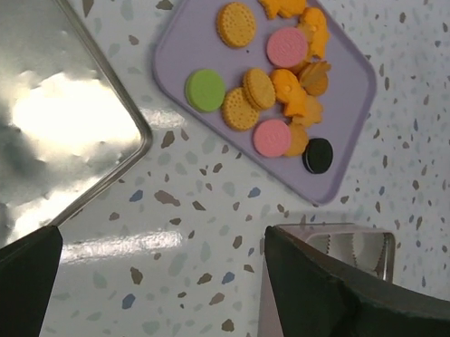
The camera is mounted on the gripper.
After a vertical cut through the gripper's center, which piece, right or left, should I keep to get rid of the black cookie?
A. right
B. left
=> B
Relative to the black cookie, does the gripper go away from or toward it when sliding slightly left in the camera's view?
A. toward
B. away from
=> B
